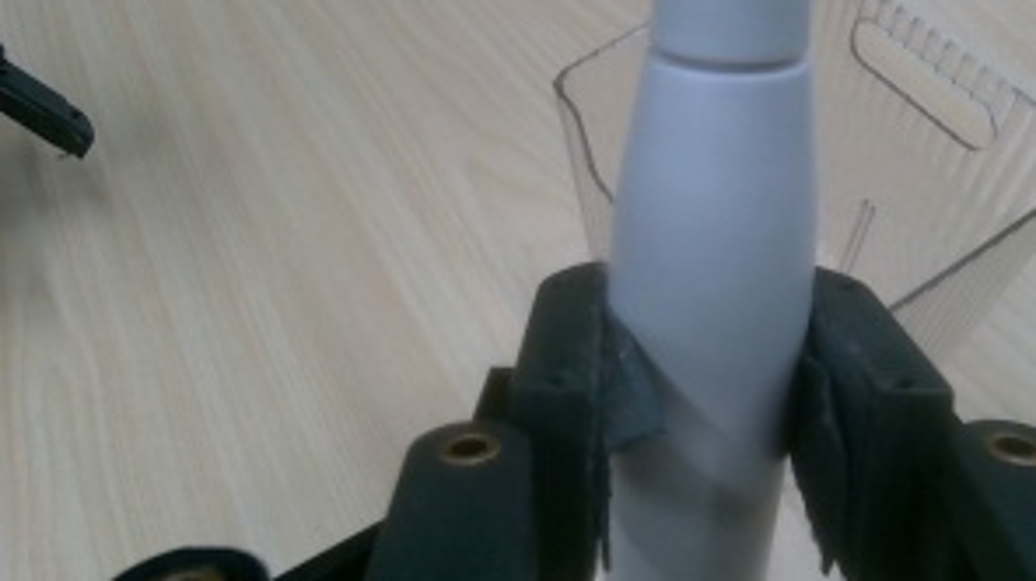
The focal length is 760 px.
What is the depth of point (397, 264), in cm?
30.3
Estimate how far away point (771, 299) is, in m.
0.084
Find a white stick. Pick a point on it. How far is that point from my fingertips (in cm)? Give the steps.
Where the fingertips would meet: at (685, 317), depth ≈ 11.2 cm
White stick: at (715, 211), depth ≈ 8.0 cm
Forward = object depth - fingertip depth = 8.0 - 11.2 = -3.2 cm
Right of the fingertips ≈ 0.1 cm
Down from the fingertips ≈ -1.3 cm
Distance = sqrt(forward^2 + right^2 + down^2) = sqrt((-3.2)^2 + 0.1^2 + (-1.3)^2) = 3.5 cm
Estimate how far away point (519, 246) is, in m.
0.305
